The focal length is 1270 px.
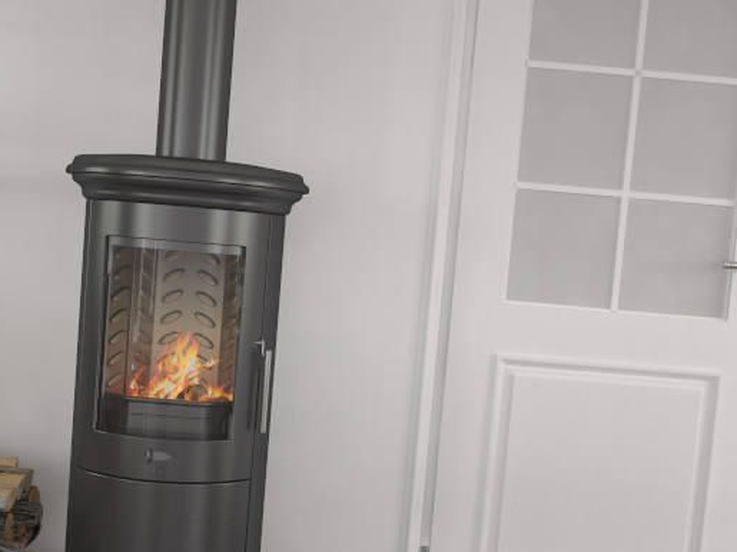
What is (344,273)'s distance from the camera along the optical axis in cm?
335

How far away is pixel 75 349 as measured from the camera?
3336 millimetres

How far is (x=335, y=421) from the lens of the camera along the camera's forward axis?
11.0 ft

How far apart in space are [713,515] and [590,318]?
64 cm

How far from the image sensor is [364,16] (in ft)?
10.9

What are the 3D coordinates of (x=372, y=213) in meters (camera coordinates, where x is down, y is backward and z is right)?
(-0.16, -3.35, 0.01)

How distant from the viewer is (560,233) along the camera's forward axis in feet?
11.1

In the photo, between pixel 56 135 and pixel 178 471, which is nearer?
pixel 178 471

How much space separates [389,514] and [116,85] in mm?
1337

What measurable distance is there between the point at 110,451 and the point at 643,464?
1.45 metres

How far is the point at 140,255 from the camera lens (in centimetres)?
275

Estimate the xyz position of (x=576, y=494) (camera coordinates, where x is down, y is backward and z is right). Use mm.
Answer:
(588, -3390, 559)

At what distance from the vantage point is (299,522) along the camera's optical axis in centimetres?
337

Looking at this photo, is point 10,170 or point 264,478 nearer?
point 264,478

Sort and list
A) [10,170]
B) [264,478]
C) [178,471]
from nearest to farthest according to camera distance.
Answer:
[178,471]
[264,478]
[10,170]

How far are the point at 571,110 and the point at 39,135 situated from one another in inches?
54.8

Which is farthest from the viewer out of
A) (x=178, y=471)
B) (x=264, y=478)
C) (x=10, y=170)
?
(x=10, y=170)

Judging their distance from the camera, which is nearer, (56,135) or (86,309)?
(86,309)

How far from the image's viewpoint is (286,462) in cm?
336

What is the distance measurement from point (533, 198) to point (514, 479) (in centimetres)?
75

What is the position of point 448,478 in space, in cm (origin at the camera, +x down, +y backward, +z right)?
(54, -338, 22)

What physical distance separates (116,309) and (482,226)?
3.47 feet

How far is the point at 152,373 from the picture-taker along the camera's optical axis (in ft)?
9.02
